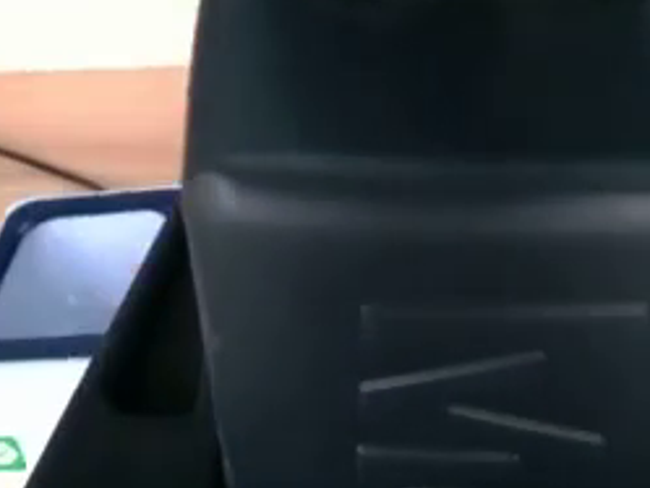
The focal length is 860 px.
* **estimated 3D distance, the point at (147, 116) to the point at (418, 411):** 52 cm
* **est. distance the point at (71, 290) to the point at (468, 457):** 27 cm
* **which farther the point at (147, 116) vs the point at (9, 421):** the point at (147, 116)
